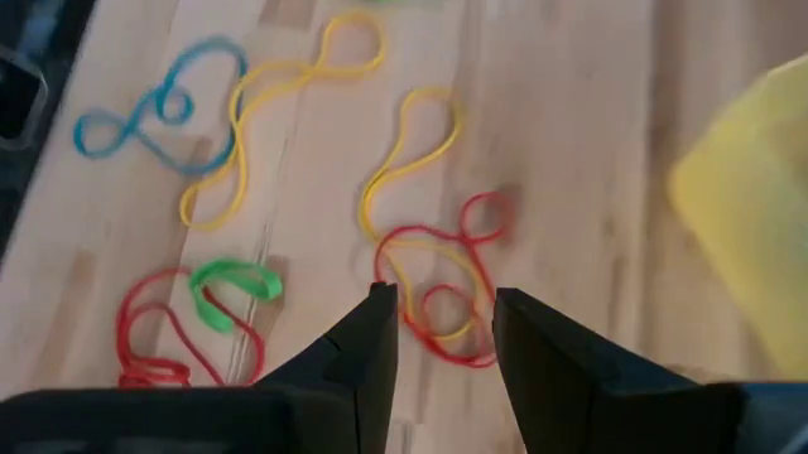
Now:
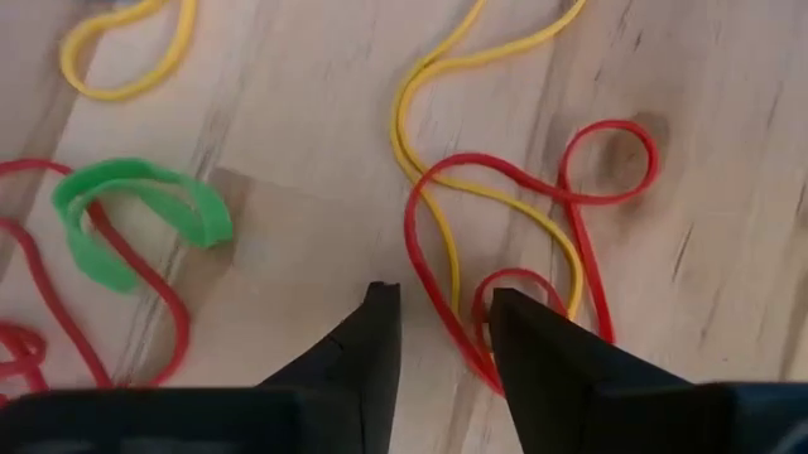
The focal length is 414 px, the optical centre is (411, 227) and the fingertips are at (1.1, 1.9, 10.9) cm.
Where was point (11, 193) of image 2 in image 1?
[160, 289]
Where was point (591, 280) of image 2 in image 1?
[487, 288]
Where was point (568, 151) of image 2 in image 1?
[463, 214]
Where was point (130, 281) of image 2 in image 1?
[229, 326]
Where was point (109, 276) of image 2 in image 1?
[219, 324]
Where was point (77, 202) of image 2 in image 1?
[197, 288]
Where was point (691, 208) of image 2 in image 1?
[541, 235]
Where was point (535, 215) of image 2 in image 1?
[450, 254]
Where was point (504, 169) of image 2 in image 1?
[428, 230]
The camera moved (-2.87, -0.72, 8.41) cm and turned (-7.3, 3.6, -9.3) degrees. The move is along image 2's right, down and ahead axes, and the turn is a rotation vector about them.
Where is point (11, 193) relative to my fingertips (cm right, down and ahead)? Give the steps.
Match in image 1: (160, 289)
Lens distortion: small
Corrected for the turn = (160, 289) rotated by (7.3, -3.6, 9.3) degrees = (122, 193)
Shift in x = 122 - 11 = 111 px
Pixels from centre = 122 - 411 = -289 px
Depth = (focal length · move right - pixels from centre · move ahead) / shift = (414 · (-2.87) - (-289) · 8.41) / 111 = (-1188.18 - (-2430.49)) / 111 = 1242.31 / 111 = 11.2 cm
Right of the camera ≈ -11.0 cm
Down from the camera ≈ -0.9 cm
From the fingertips = (right, down, depth) - fingertips = (-11.0, -0.9, 11.2) - (1.1, 1.9, 10.9) = (-12.1, -2.8, 0.3) cm
If I closed now, would that point be between the fingertips? no
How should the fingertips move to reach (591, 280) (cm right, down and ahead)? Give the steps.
Match in image 1: (487, 288)
Lens distortion: small
Corrected for the turn = (487, 288) rotated by (7.3, -3.6, 9.3) degrees = (453, 244)
Shift in x = 453 - 591 = -138 px
Pixels from centre = 453 - 411 = 42 px
Depth = (focal length · move right - pixels from centre · move ahead) / shift = (414 · (-2.87) - 42 · 8.41) / (-138) = (-1188.18 - 353.22) / (-138) = -1541.4 / (-138) = 11.2 cm
Right of the camera = (x - centre x) · depth / focal length = (591 - 411) · 11.2 / 414 = 4.9 cm
Down from the camera = (y - centre y) · depth / focal length = (280 - 227) · 11.2 / 414 = 1.4 cm
From the fingertips = (right, down, depth) - fingertips = (4.9, 1.4, 11.2) - (1.1, 1.9, 10.9) = (3.8, -0.5, 0.3) cm
If I closed now, would that point be between the fingertips? maybe
